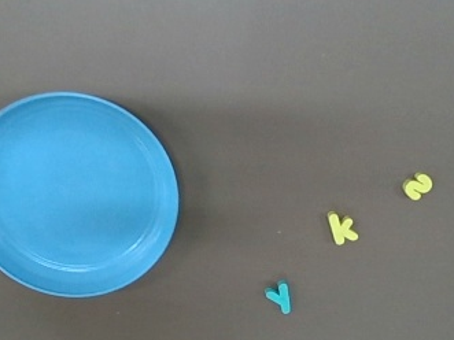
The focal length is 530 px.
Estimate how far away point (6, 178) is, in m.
0.496
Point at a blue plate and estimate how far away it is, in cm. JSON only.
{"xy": [72, 198], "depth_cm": 50.3}
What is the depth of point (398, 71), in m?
0.467
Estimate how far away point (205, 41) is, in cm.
46.3
